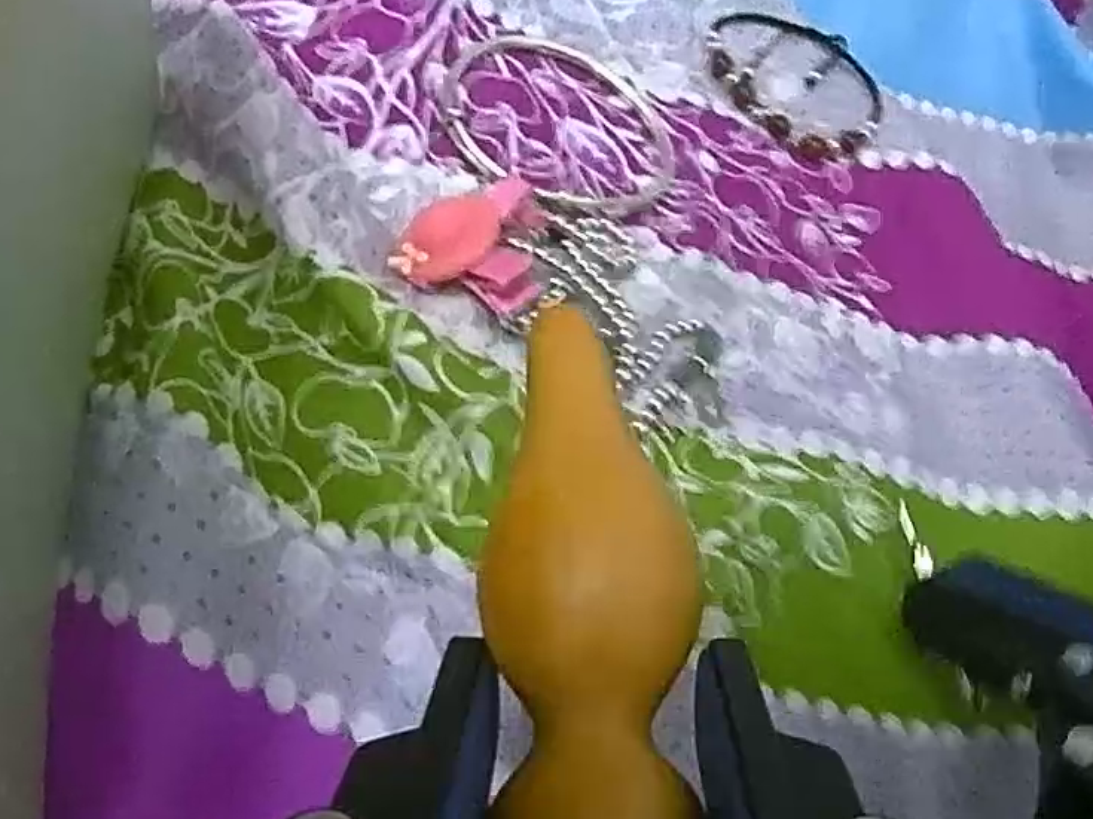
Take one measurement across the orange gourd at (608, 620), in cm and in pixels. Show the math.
Physical size ≈ 2.7 cm
Edges: (482, 623), (701, 618)
Apparent size = √((701 − 482)² + (623 − 618)²) = 219 px
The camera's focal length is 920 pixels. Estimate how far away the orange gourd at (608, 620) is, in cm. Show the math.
Distance = focal length × physical size ÷ apparent size = 920 × 2.7 ÷ 219 = 11.3 cm
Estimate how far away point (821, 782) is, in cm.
8.9
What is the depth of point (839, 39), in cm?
27.0
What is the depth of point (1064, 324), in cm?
27.4
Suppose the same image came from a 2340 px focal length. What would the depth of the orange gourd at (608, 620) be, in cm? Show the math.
Distance = focal length × physical size ÷ apparent size = 2340 × 2.7 ÷ 219 = 28.8 cm
